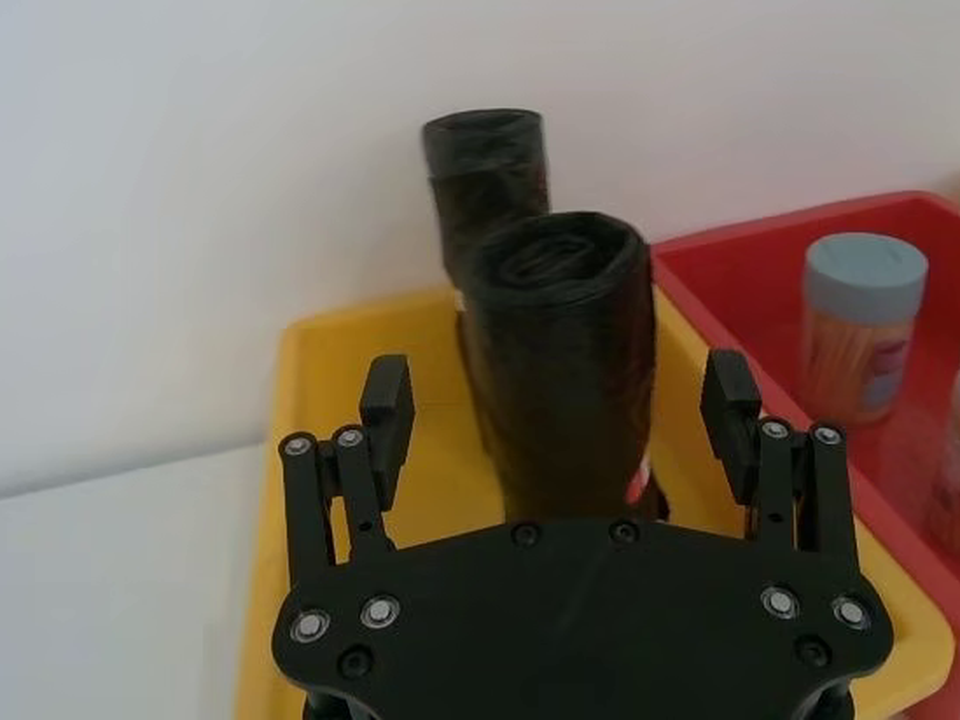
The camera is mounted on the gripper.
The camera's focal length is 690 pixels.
What is the length of the jar near (862, 278) at its widest or tallest, whichever is longer?
93 millimetres

How far is the jar near (862, 278) from me, looking through this camera?
306 millimetres

